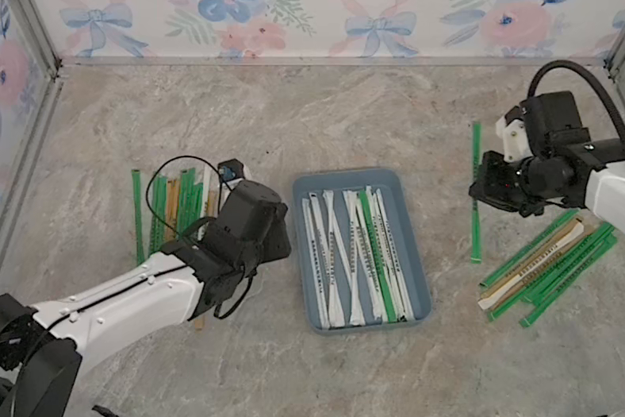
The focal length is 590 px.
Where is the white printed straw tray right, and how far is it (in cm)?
(405, 311), 89.7 cm
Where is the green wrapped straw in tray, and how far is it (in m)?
(364, 199), 1.020 m
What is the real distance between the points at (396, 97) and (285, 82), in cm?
22.4
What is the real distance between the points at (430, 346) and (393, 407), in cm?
10.5
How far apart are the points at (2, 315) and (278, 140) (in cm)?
68.6
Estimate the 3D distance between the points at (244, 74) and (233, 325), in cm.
52.0
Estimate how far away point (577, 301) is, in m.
0.919
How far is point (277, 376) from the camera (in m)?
0.847
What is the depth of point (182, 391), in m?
0.833
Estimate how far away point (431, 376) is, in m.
0.848
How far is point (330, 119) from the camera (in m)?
1.144
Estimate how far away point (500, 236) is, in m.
0.988
